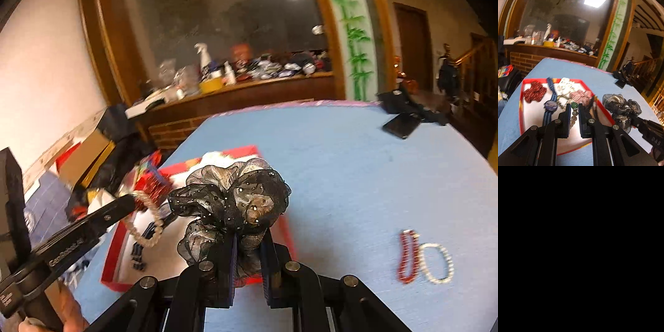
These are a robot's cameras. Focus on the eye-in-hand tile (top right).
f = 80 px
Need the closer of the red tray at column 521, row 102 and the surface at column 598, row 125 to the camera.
The surface at column 598, row 125

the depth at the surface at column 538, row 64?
45.7cm

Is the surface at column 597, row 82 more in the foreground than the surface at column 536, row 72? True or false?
False

